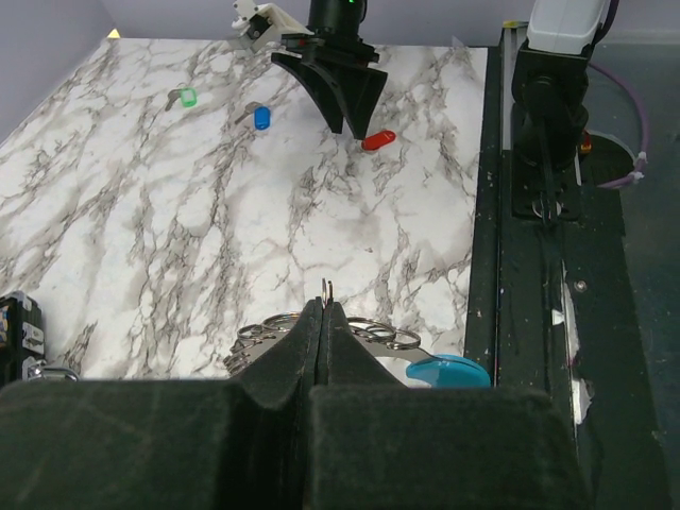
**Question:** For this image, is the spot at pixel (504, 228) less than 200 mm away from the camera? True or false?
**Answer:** False

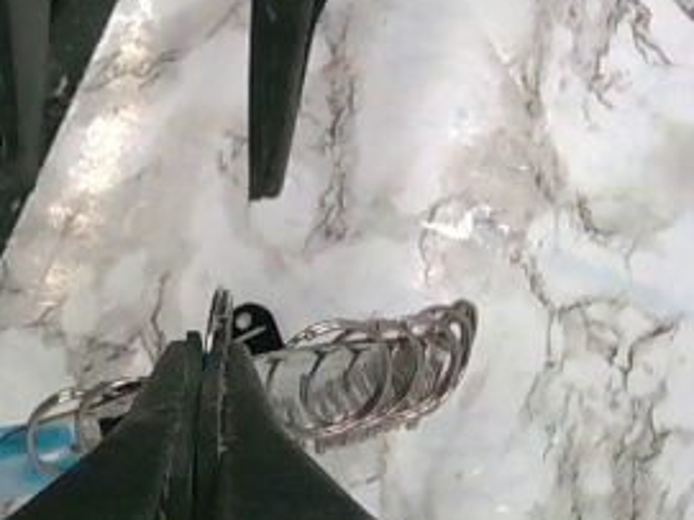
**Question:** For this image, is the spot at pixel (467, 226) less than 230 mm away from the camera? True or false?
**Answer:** False

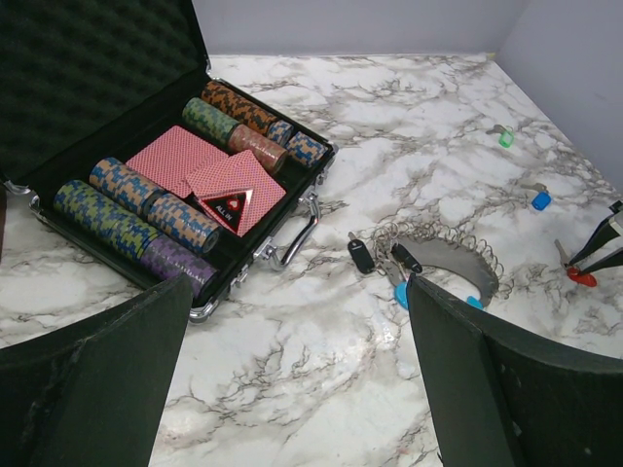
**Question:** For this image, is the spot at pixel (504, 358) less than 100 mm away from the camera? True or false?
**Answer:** True

